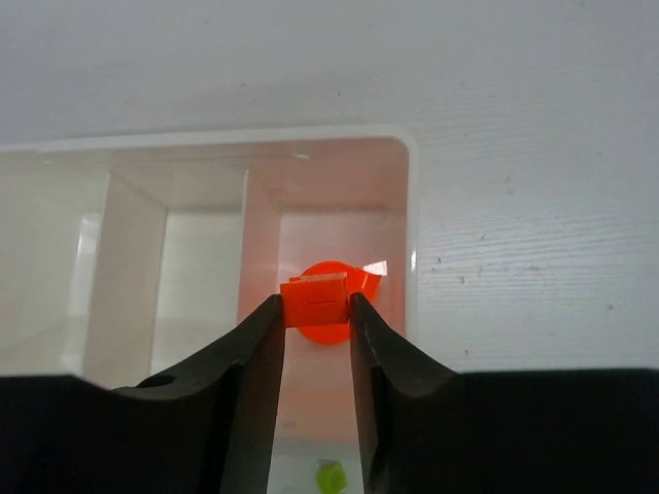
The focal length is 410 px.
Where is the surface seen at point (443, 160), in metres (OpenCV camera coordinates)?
(0.075, -0.060, 0.272)

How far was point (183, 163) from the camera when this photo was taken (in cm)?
21.9

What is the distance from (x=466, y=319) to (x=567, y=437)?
0.233 m

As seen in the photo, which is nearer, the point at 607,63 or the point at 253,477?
the point at 253,477

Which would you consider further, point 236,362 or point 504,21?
point 504,21

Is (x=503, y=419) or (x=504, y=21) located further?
(x=504, y=21)

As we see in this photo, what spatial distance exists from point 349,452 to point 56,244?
0.250m

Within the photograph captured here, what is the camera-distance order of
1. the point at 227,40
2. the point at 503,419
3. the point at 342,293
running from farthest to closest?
1. the point at 227,40
2. the point at 342,293
3. the point at 503,419

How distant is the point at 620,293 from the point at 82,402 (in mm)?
281

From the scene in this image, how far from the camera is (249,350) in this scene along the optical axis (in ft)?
0.299

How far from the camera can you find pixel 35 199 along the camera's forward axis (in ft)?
0.898

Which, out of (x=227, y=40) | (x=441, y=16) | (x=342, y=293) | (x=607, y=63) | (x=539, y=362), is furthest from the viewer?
(x=227, y=40)

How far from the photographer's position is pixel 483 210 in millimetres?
261

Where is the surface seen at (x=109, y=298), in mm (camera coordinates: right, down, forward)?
(-129, 29, 236)

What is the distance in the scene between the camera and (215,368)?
0.081 metres

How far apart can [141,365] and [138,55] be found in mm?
249

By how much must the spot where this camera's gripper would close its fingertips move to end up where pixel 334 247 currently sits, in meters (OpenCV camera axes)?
(0.007, -0.021, 0.121)

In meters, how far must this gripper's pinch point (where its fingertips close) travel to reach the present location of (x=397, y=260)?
0.122

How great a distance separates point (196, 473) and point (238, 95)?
0.297 m

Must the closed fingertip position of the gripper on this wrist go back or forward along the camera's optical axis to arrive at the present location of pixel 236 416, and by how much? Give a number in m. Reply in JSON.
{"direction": "back", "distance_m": 0.078}

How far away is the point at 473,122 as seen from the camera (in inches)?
10.75

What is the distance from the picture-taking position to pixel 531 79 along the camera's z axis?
0.271m

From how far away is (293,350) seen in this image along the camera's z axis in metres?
0.265

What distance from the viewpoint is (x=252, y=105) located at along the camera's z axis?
1.001 feet

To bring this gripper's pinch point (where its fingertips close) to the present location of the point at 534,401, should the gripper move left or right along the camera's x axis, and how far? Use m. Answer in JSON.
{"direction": "right", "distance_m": 0.021}

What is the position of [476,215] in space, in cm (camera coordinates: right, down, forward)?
(9.3, -2.2, 26.2)

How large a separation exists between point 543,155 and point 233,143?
0.196 meters
